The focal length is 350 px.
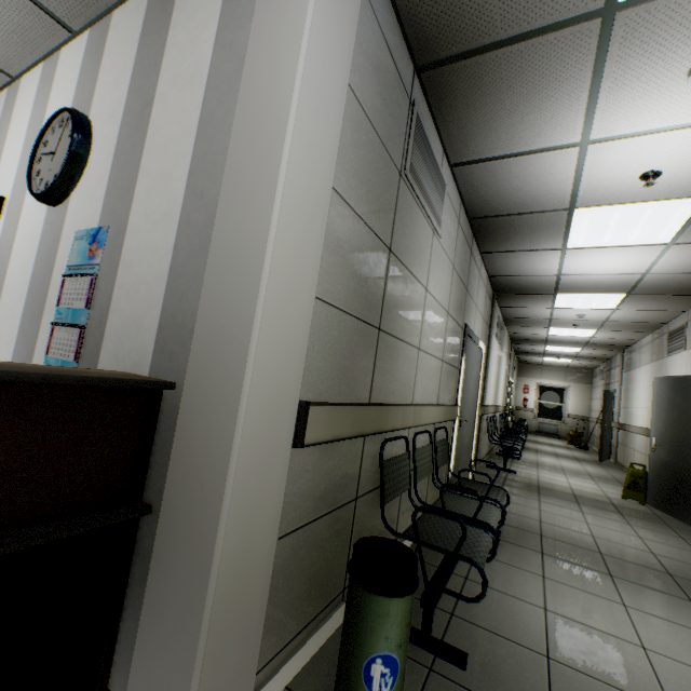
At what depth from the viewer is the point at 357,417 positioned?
177cm

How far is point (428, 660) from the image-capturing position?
66.8 inches

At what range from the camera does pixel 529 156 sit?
279 centimetres

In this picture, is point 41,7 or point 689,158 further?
point 689,158

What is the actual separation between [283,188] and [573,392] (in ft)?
59.6

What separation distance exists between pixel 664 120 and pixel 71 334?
3796 mm

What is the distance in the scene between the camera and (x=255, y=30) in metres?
1.36

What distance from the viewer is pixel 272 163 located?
1.20 meters

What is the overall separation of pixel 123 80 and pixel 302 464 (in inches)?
89.2

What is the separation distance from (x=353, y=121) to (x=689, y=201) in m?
3.36

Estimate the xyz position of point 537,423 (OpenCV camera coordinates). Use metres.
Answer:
(8.98, 3.67, 16.19)

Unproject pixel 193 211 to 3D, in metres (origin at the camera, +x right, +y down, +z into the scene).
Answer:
(-0.62, -0.55, 1.42)

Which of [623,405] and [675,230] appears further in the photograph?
[623,405]

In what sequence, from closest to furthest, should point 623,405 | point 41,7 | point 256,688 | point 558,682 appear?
point 256,688 → point 558,682 → point 41,7 → point 623,405

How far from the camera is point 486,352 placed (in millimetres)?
6324

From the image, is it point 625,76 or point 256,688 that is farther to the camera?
point 625,76

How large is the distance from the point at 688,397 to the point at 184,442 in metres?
6.56

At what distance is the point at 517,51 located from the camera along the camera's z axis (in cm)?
198

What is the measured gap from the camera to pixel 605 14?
1.75 m

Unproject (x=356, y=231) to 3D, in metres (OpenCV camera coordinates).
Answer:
(0.06, -0.56, 1.71)

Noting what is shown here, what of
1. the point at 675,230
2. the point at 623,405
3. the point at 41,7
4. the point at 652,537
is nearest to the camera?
the point at 41,7

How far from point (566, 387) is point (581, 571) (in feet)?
50.3

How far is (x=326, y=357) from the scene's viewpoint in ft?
5.11
